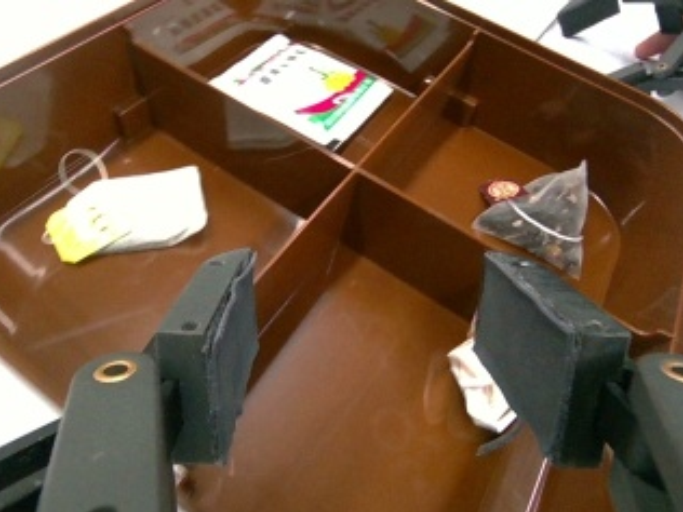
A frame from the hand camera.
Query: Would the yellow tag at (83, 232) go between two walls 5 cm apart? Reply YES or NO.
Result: YES
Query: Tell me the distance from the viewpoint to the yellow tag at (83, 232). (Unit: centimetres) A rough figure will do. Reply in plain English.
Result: From where the picture was taken, the yellow tag at (83, 232) is about 20 cm away.
